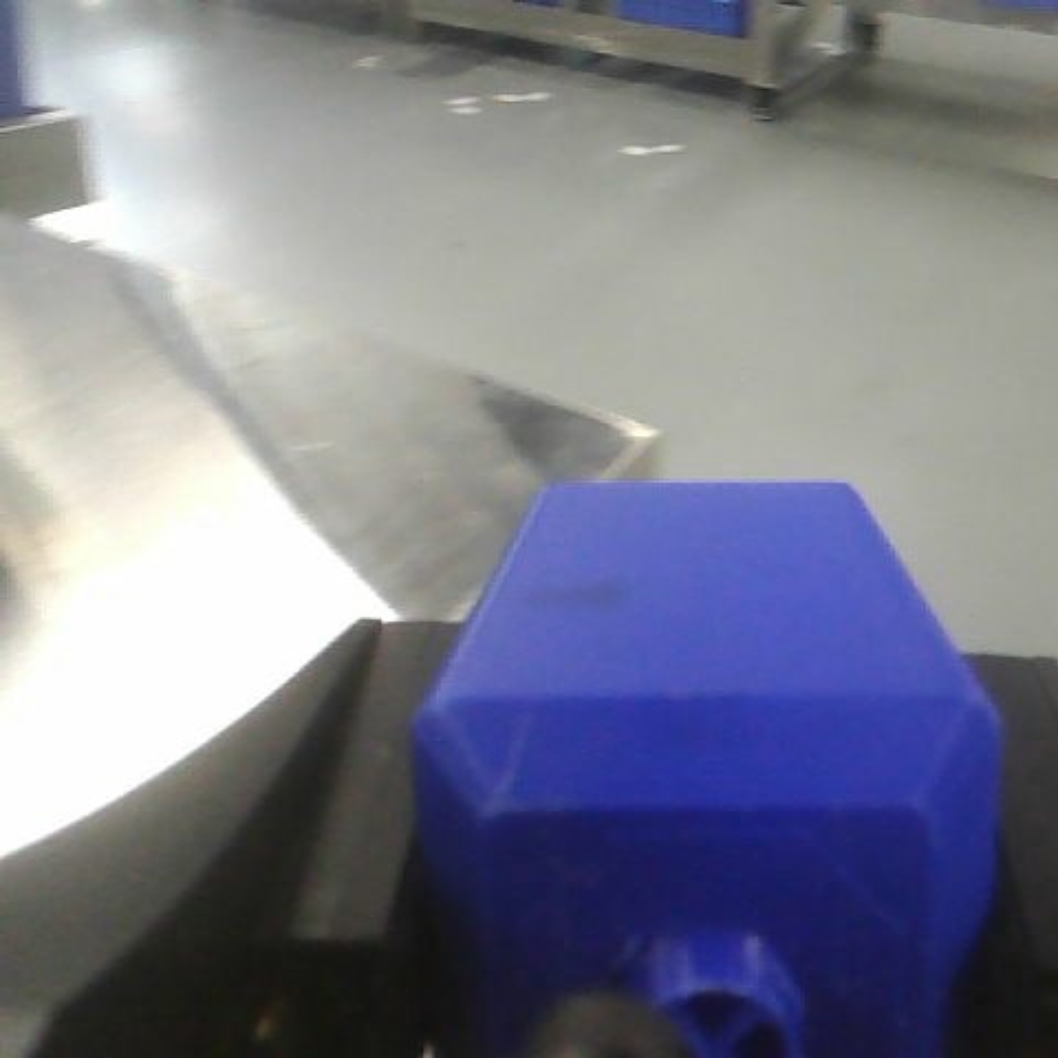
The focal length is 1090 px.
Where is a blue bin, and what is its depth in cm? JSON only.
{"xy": [708, 737], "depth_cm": 7.8}
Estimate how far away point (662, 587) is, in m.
0.098
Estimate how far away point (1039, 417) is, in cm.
186.8
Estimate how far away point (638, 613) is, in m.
0.093
